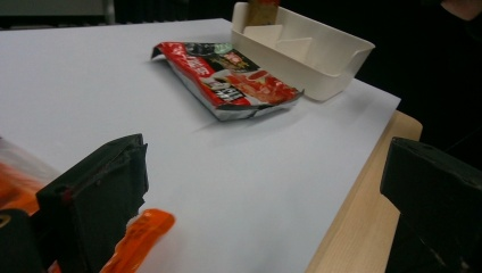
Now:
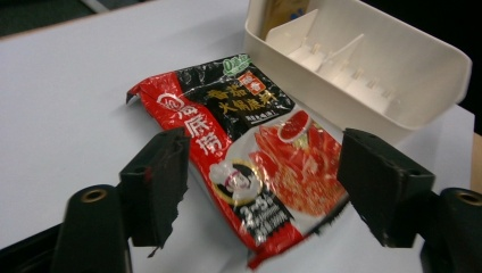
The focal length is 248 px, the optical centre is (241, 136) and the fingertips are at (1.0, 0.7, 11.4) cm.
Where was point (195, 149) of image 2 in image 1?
[192, 71]
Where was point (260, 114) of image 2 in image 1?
[236, 70]
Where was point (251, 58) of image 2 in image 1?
[234, 46]
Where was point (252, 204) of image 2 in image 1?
[223, 89]
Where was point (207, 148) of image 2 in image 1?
[199, 72]
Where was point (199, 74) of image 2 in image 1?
[198, 47]
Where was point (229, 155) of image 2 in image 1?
[212, 76]
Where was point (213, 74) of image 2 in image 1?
[207, 49]
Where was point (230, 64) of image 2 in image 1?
[219, 47]
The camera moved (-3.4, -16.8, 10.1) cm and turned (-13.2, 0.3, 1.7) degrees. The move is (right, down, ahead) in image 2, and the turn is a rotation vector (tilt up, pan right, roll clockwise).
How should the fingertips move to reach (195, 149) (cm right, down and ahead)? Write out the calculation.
Match in image 1: (192, 71)
Lens distortion: small
Without the rotation = (192, 71) rotated by (13.2, -0.3, -1.7) degrees = (183, 6)
Parallax in y = 6 - 149 = -143 px
Pixels from centre = 6 - 136 = -130 px
Depth = (focal length × move down - pixels from centre × move ahead) / parallax = (248 × (-16.8) - (-130) × 10.1) / (-143) = (-4166.4 - (-1313)) / (-143) = -2853.4 / (-143) = 20.0 cm
Right of the camera = (x - centre x) × depth / focal length = (195 - 241) × 20.0 / 248 = -3.7 cm
Down from the camera = (y - centre y) × depth / focal length = (149 - 136) × 20.0 / 248 = 1.0 cm
Offset = (right, down, depth) - fingertips = (-3.7, 1.0, 20.0) - (1.0, 0.7, 11.4) = (-4.7, 0.3, 8.6) cm
Between the fingers? no
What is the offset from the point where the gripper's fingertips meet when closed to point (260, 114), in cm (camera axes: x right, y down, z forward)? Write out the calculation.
Match in image 1: (236, 70)
Lens distortion: small
Without the rotation = (236, 70) rotated by (13.2, -0.3, -1.7) degrees = (231, 4)
Parallax in y = 4 - 114 = -110 px
Pixels from centre = 4 - 136 = -132 px
Depth = (focal length × move down - pixels from centre × move ahead) / parallax = (248 × (-16.8) - (-132) × 10.1) / (-110) = (-4166.4 - (-1333.2)) / (-110) = -2833.2 / (-110) = 25.8 cm
Right of the camera = (x - centre x) × depth / focal length = (260 - 241) × 25.8 / 248 = 2.0 cm
Down from the camera = (y - centre y) × depth / focal length = (114 - 136) × 25.8 / 248 = -2.3 cm
Offset = (right, down, depth) - fingertips = (2.0, -2.3, 25.8) - (1.0, 0.7, 11.4) = (1.0, -3.0, 14.4) cm
Between the fingers? no
